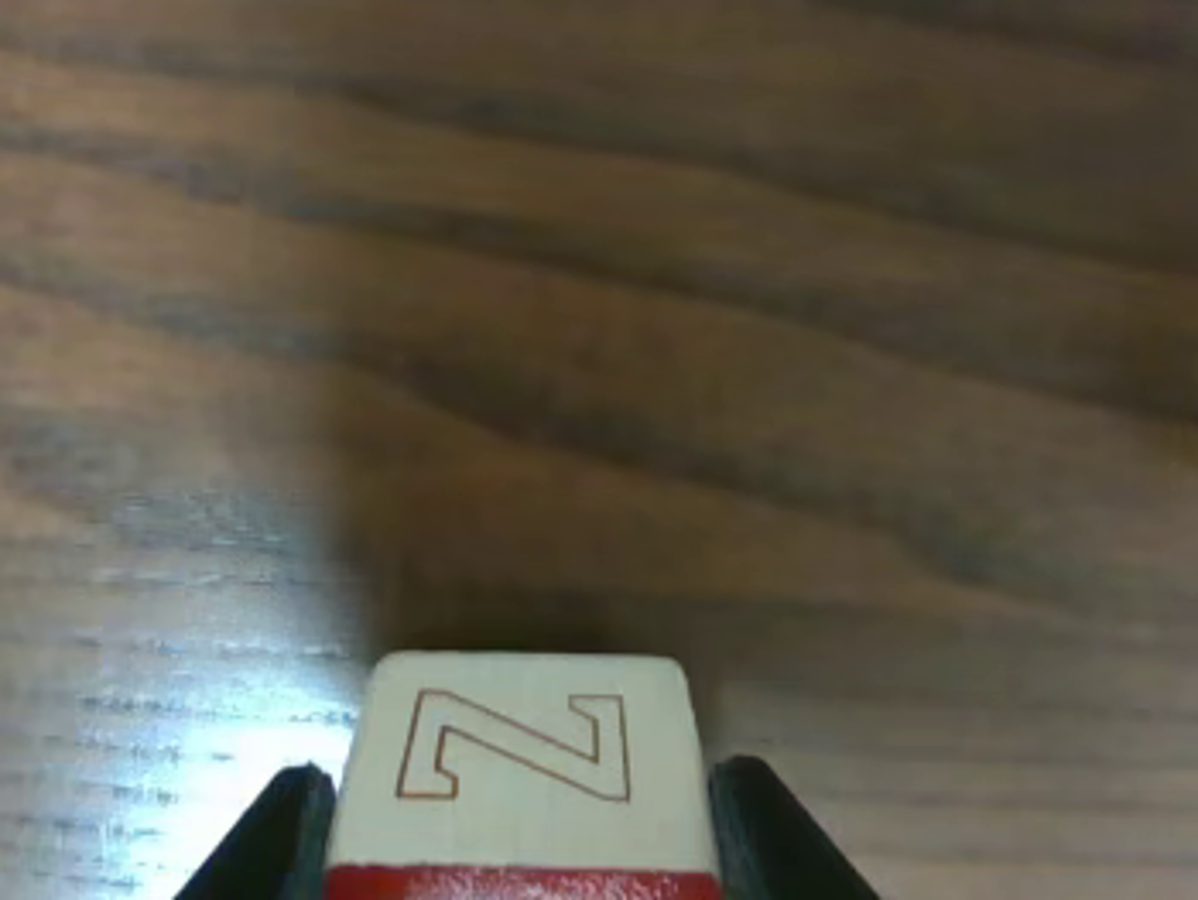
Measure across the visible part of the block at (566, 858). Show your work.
True span ~ 2.7 cm
Opposite edges: (330, 858), (717, 858)
Span in the image = 717 - 330 = 387 px
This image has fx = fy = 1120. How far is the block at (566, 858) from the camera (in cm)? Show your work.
Depth = focal length * true span / span in the image = 1120 * 2.7 / 387 = 7.8 cm
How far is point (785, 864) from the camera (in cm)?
7.3
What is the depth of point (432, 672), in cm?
10.0
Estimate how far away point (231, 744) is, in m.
0.116
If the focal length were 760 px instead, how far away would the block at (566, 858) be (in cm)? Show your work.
Depth = focal length * true span / span in the image = 760 * 2.7 / 387 = 5.3 cm
